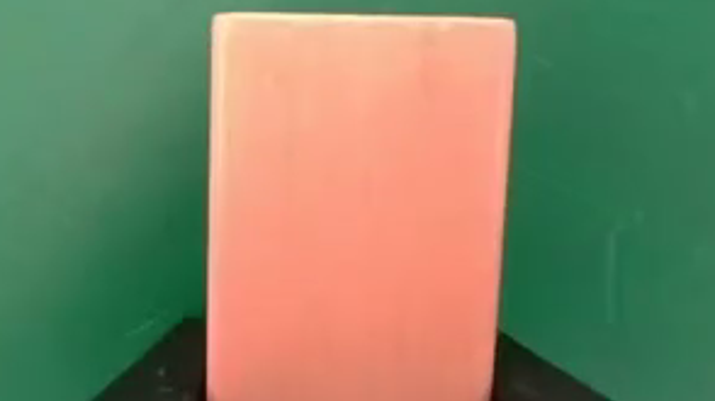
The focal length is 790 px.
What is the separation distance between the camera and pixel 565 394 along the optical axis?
81 mm

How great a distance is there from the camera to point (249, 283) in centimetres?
7.8

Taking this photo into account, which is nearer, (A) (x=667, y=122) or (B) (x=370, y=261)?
(B) (x=370, y=261)

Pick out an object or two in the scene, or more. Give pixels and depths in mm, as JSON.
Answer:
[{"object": "pink block", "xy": [361, 305], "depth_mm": 79}]

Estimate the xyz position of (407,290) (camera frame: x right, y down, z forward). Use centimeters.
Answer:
(0.5, 0.9, 7.9)

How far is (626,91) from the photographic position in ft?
0.346

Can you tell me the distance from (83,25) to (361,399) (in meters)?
0.057

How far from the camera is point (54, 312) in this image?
100 millimetres

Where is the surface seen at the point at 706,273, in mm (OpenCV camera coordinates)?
(45, 10, 110)

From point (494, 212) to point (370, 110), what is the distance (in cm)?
1.6

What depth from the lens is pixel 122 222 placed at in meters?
0.100

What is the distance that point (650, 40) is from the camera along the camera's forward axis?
105mm

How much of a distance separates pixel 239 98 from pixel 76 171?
0.033m

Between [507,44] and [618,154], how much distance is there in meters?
0.035

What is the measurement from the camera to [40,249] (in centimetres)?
9.8

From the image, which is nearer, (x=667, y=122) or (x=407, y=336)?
(x=407, y=336)

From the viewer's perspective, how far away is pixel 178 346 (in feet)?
0.297
